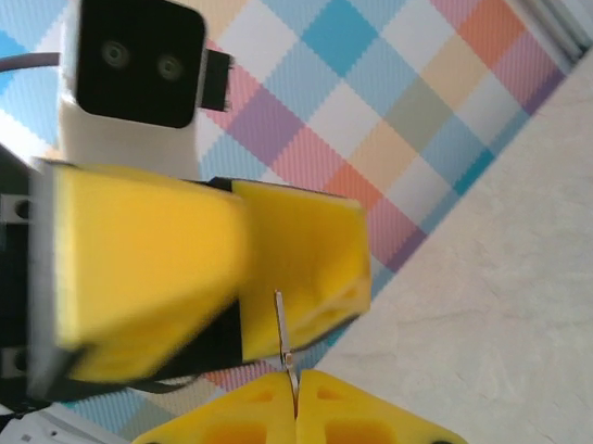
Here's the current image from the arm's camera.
* **sensor-to-point at (x=491, y=319) distance (centimetres):** 47
* **extra camera distance the point at (x=373, y=132) compared to the point at (x=552, y=345) (centimetres):** 30
* **the point at (x=386, y=240) or the point at (x=518, y=287) in front:** point at (x=518, y=287)
* **distance camera to the point at (x=467, y=108) (centimetres):** 71
* **the point at (x=356, y=421) camera range (centimetres):** 7
